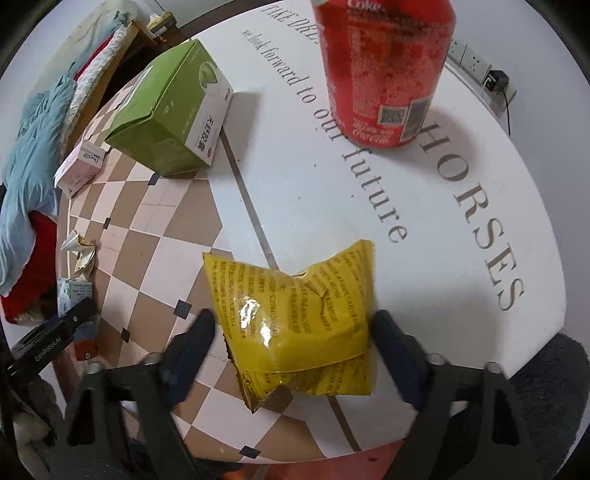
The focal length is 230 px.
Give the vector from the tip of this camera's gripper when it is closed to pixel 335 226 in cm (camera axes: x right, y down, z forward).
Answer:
(2.3, -5.1, 0.2)

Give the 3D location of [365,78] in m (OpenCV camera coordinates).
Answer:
(0.032, -0.076, 0.076)

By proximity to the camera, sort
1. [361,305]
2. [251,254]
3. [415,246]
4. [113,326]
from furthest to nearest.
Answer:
[113,326] > [251,254] > [415,246] > [361,305]

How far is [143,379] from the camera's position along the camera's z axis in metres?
0.054

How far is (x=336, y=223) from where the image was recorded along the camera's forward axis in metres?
0.131

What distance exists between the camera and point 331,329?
3.51 inches

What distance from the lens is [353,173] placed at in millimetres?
133

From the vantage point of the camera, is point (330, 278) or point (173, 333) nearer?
point (330, 278)

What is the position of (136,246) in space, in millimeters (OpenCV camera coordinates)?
(-137, -4, 164)

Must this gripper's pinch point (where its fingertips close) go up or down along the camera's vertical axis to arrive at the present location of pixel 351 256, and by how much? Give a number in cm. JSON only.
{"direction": "up", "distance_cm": 3.4}

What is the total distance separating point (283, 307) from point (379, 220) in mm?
77

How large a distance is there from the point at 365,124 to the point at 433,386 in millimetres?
126

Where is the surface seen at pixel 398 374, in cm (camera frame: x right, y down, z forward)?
(4.1, 4.8, 7.2)

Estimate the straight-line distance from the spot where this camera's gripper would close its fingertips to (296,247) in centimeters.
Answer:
3.9

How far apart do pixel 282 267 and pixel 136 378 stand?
98 millimetres

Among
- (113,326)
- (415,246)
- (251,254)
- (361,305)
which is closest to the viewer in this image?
(361,305)

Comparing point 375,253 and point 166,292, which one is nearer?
point 375,253

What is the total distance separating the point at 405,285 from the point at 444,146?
0.103m

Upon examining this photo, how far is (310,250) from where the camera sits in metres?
0.132

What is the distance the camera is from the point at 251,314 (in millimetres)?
89

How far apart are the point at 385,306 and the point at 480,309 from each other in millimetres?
68

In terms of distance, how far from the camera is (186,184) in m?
0.161

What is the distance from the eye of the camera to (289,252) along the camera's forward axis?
5.30 inches

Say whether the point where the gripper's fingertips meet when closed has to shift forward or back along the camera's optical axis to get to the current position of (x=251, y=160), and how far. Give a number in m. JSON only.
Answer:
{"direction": "forward", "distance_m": 0.021}

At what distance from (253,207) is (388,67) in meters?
0.113

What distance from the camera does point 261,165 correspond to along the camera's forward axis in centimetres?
14.8
